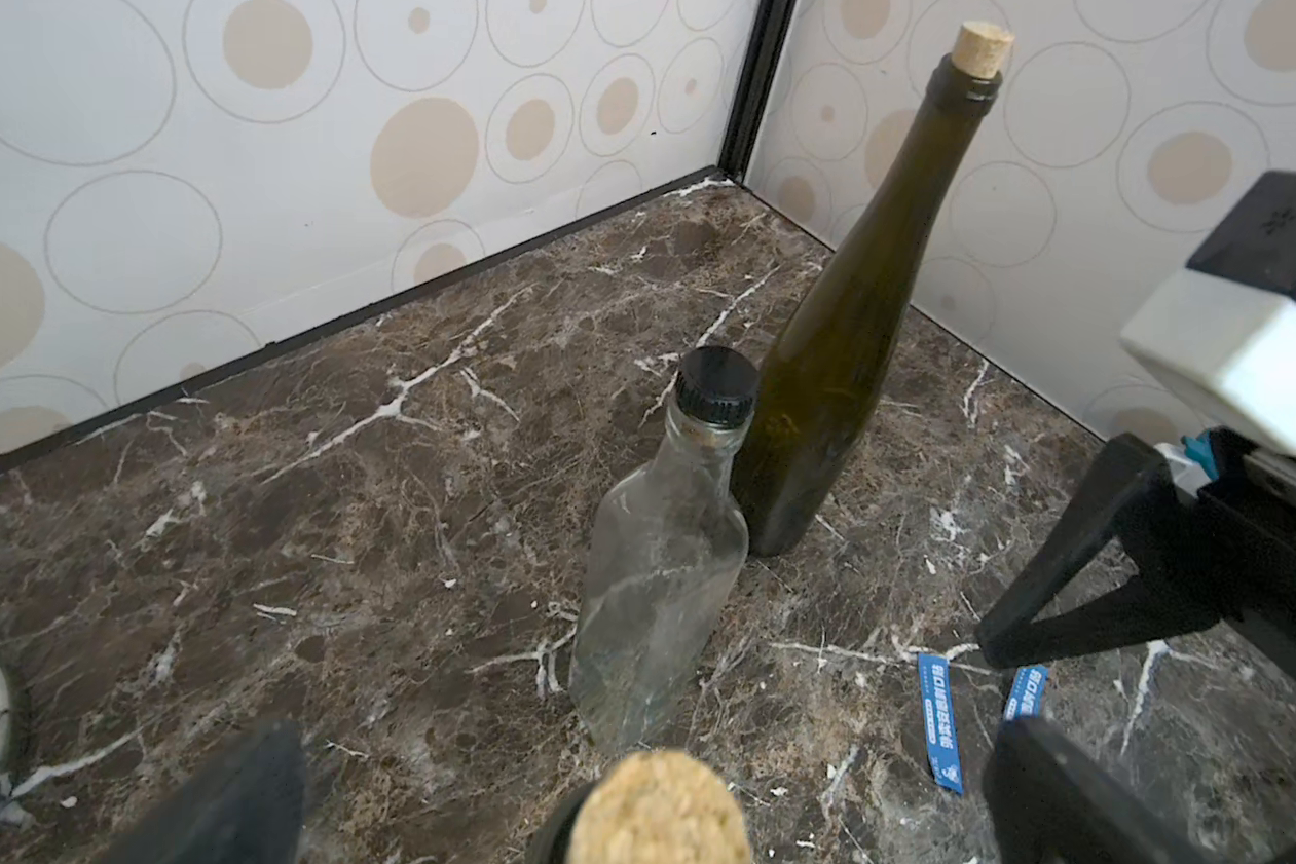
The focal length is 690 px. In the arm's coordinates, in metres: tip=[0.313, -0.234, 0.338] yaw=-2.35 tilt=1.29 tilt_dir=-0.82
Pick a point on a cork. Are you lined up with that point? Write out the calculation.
Cork: pixel (662, 859)
Where the gripper would land, going straight down: (644, 751)
Offset right in the image: about 0.001 m
Offset up in the image: about -0.013 m
Image right, in the arm's axes = (cos(yaw), sin(yaw)) = (cos(-2.35), sin(-2.35)) = (-0.703, -0.711)
Image up, in the arm's axes = (-sin(yaw), cos(yaw)) = (0.711, -0.703)
Move = offset right * image right + offset up * image up = 0.001 * (-0.703, -0.711) + (-0.013) * (0.711, -0.703) = (-0.010, 0.008) m
Target = tip + move = (0.313, -0.234) + (-0.010, 0.008) = (0.303, -0.226) m
Length of the move = sqrt((-0.010)^2 + 0.008^2) = 0.013 m
Lined up (within 0.02 m)? 0.013 < 0.02, so yes
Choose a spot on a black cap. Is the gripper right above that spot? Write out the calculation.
Black cap: pixel (716, 383)
Where the gripper would land, going straight down: (644, 751)
Offset right in the image: about 0.033 m
Offset up in the image: about 0.128 m
Image right, in the arm's axes = (cos(yaw), sin(yaw)) = (cos(-2.35), sin(-2.35)) = (-0.703, -0.711)
Image up, in the arm's axes = (-sin(yaw), cos(yaw)) = (0.711, -0.703)
Move = offset right * image right + offset up * image up = 0.033 * (-0.703, -0.711) + 0.128 * (0.711, -0.703) = (0.068, -0.113) m
Target = tip + move = (0.313, -0.234) + (0.068, -0.113) = (0.381, -0.347) m
Length of the move = sqrt(0.068^2 + (-0.113)^2) = 0.132 m
Lined up (within 0.02 m)? 0.132 >= 0.02, so no
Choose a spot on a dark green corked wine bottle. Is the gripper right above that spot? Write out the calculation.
Dark green corked wine bottle: pixel (826, 362)
Where the gripper would land, going straight down: (644, 751)
Offset right in the image: about 0.126 m
Offset up in the image: about 0.248 m
Image right, in the arm's axes = (cos(yaw), sin(yaw)) = (cos(-2.35), sin(-2.35)) = (-0.703, -0.711)
Image up, in the arm's axes = (-sin(yaw), cos(yaw)) = (0.711, -0.703)
Move = offset right * image right + offset up * image up = 0.126 * (-0.703, -0.711) + 0.248 * (0.711, -0.703) = (0.088, -0.264) m
Target = tip + move = (0.313, -0.234) + (0.088, -0.264) = (0.401, -0.498) m
Length of the move = sqrt(0.088^2 + (-0.264)^2) = 0.278 m
Lined up (within 0.02 m)? 0.278 >= 0.02, so no
